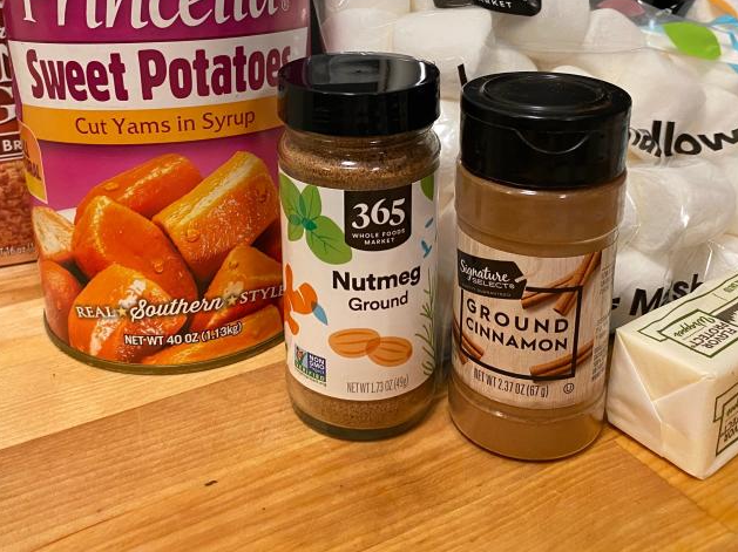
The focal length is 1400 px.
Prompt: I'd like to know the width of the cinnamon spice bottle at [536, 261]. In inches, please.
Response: around 1.7 in

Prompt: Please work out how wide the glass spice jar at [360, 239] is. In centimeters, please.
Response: around 4.4 cm

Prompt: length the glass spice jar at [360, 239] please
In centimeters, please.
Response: around 11.2 cm

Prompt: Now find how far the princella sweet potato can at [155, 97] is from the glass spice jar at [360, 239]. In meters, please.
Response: around 0.080 m

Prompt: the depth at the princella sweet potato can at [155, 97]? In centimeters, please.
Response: around 42.7 cm

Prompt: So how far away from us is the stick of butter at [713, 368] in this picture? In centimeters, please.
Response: around 39.4 cm

